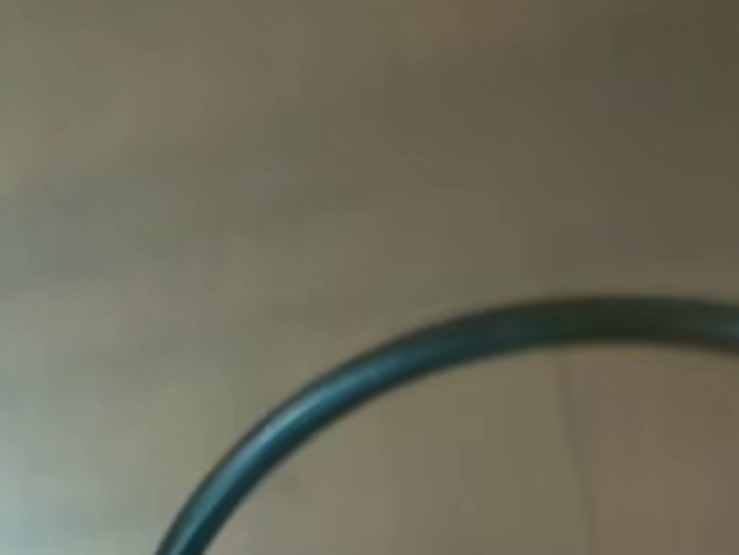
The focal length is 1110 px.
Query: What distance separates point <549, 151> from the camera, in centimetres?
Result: around 41.0 cm
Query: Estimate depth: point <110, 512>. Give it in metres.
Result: around 0.401 m
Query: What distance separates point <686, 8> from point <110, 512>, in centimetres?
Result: around 27.3 cm
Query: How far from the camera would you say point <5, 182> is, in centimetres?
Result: around 45.8 cm
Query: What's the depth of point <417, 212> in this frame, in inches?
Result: around 16.3 in
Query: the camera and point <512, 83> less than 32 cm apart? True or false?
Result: false
